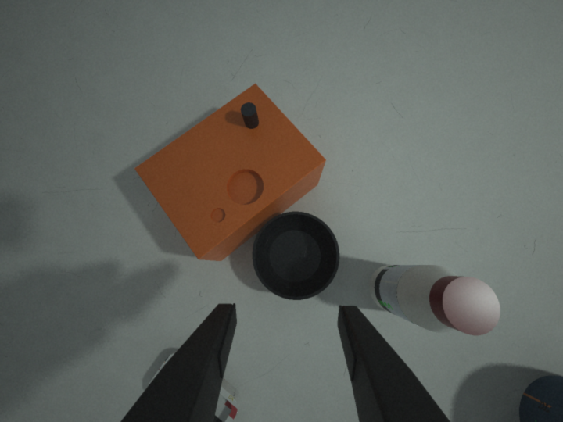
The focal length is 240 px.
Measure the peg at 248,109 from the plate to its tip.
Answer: 1.8 cm
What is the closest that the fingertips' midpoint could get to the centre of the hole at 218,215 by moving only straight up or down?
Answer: 7.9 cm
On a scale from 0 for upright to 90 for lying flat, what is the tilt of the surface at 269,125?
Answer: 90°
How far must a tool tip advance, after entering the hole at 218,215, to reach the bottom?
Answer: 0.3 cm
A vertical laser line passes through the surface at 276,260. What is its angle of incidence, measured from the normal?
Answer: 0°
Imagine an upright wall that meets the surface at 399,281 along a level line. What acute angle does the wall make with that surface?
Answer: 0°
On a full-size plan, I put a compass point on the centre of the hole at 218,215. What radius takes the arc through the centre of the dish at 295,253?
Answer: 6.7 cm
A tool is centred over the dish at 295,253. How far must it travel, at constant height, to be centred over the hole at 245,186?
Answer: 6.6 cm
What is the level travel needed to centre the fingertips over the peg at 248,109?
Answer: 14.1 cm
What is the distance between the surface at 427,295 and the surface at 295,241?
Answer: 12.3 cm
